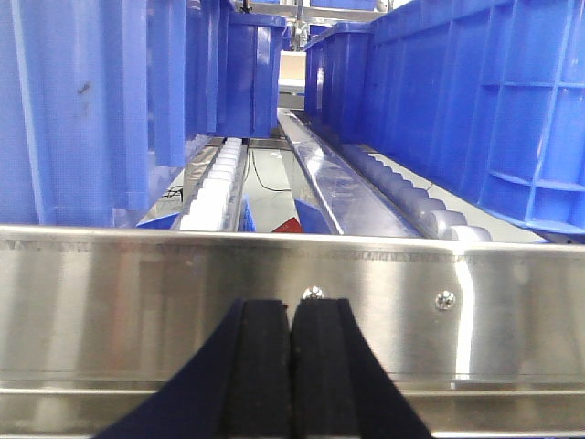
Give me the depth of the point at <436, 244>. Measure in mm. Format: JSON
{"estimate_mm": 210}

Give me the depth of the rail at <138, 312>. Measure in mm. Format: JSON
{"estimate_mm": 198}

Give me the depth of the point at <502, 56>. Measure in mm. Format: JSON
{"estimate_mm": 273}

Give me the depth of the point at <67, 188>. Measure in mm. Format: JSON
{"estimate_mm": 219}

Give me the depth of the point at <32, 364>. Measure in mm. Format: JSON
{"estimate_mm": 202}

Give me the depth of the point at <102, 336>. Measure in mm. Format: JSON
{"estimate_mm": 198}

